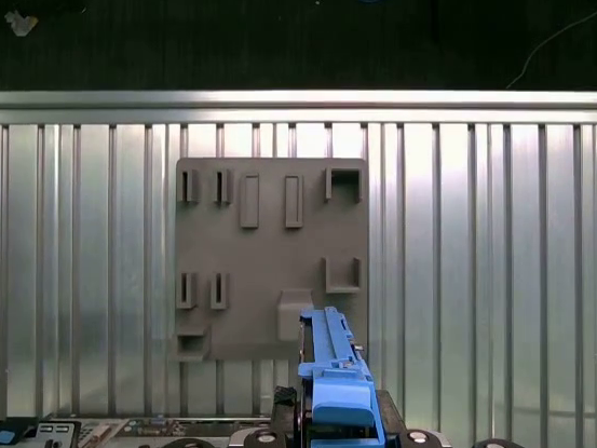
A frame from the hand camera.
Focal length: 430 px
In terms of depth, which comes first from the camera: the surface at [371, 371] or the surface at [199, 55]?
surface at [371, 371]
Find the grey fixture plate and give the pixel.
[271, 253]
